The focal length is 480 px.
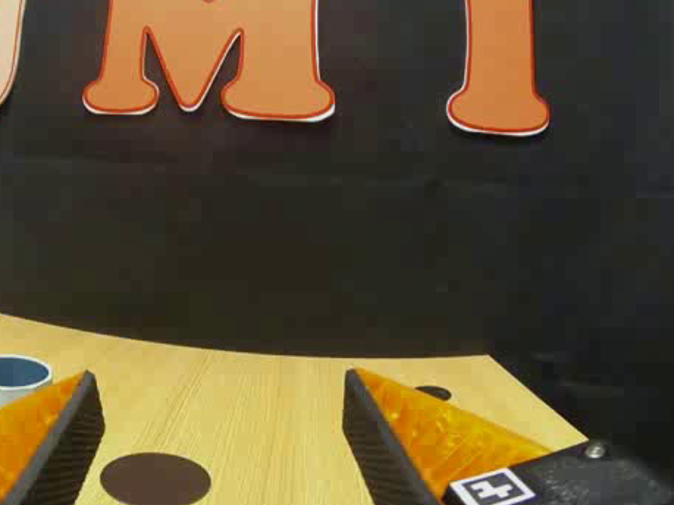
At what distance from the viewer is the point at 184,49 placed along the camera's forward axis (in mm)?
549

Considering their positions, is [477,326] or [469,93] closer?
[469,93]

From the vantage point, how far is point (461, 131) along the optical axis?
582 millimetres

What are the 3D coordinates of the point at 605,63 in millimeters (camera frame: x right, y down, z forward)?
(413, -274, 551)

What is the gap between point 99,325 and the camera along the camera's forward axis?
0.66 meters

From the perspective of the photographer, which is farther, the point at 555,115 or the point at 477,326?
the point at 477,326

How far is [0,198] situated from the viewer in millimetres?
608

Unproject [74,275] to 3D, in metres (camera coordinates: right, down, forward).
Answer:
(-0.394, 0.052, 0.639)

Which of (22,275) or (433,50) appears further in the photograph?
(22,275)

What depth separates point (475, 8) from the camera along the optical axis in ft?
1.76

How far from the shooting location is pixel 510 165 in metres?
0.59

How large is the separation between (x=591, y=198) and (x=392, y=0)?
412 mm

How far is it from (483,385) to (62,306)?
24.92 inches

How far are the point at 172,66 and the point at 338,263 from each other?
0.38 m

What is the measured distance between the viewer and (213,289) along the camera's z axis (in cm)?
64.4

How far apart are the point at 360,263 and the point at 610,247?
1.257ft

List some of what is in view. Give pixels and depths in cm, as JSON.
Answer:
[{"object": "dark round coaster", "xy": [154, 480], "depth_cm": 32.2}]

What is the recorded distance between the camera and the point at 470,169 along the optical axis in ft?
1.95
